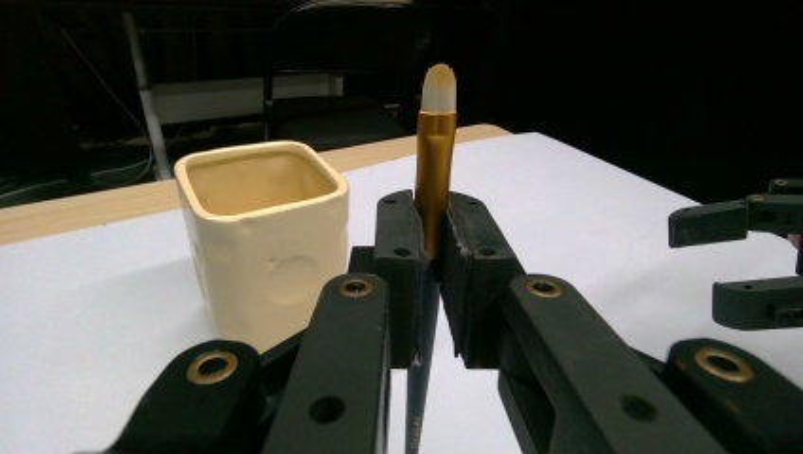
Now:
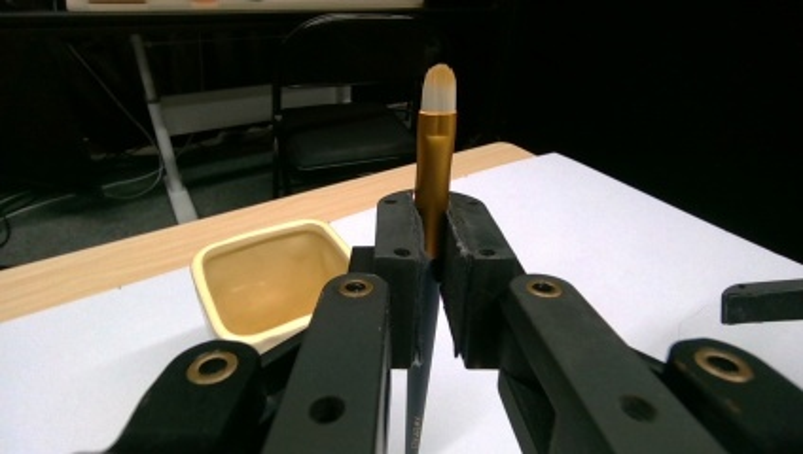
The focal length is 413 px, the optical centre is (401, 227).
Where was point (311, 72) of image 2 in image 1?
[303, 57]
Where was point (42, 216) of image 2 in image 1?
[27, 201]
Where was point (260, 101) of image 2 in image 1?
[252, 93]
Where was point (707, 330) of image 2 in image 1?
[670, 278]
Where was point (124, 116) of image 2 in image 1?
[114, 104]
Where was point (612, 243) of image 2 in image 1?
[586, 206]
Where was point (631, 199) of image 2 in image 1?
[607, 172]
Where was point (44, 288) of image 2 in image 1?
[29, 227]
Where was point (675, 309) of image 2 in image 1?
[641, 261]
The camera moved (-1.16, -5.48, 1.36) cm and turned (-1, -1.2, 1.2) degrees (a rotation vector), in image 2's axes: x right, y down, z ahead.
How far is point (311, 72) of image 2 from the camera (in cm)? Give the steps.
Match in image 1: (303, 57)
Lens distortion: small
With the camera's turn undone = (303, 57) rotated by (1, 1.2, -1.2) degrees = (308, 51)
Parallax in y = 51 − 72 = -21 px
Pixels from centre = 51 − 227 = -176 px
Depth = (focal length × move down − pixels from centre × move ahead) / parallax = (413 × (-5.48) − (-176) × 1.36) / (-21) = (-2263.24 − (-239.36)) / (-21) = -2023.88 / (-21) = 96.4 cm
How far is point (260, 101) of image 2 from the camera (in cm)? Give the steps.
Match in image 1: (252, 93)
Lens distortion: small
With the camera's turn undone = (252, 93) rotated by (1, 1.2, -1.2) degrees = (258, 89)
Parallax in y = 89 − 101 = -12 px
Pixels from centre = 89 − 227 = -138 px
Depth = (focal length × move down − pixels from centre × move ahead) / parallax = (413 × (-5.48) − (-138) × 1.36) / (-12) = (-2263.24 − (-187.68)) / (-12) = -2075.56 / (-12) = 173.0 cm
